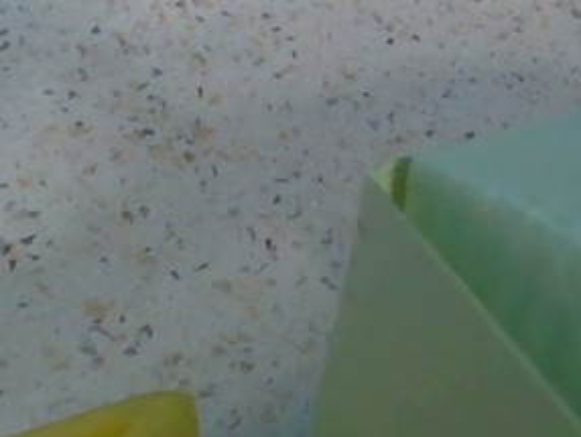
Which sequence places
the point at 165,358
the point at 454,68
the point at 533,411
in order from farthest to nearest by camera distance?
the point at 454,68, the point at 165,358, the point at 533,411

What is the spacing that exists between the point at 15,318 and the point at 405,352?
0.096 m

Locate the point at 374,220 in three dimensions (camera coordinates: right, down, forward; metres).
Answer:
(0.007, 0.000, 0.062)

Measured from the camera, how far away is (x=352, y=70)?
193 mm

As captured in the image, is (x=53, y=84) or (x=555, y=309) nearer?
(x=555, y=309)

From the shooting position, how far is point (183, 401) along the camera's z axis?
91 mm

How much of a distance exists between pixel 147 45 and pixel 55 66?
21mm

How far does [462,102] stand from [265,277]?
3.04 inches

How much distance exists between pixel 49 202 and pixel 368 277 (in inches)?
3.98

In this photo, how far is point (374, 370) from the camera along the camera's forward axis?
0.067 meters

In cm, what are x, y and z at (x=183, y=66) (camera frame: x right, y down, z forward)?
(-2.3, -3.4, 17.6)

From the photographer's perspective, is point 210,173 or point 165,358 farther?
point 210,173

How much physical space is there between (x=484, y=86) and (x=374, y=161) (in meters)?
0.047

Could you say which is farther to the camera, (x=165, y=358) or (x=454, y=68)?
(x=454, y=68)

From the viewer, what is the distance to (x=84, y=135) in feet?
0.525

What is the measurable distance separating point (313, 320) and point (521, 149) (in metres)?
0.100

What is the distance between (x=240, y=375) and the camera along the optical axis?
0.489 feet

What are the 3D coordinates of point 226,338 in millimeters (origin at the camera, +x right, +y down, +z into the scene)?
(-12, 22, 151)

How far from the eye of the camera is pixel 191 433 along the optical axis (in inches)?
3.71

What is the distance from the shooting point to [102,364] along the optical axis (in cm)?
14.1

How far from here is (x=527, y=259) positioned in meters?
0.054

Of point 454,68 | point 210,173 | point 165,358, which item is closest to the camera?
point 165,358

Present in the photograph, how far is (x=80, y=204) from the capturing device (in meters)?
0.153
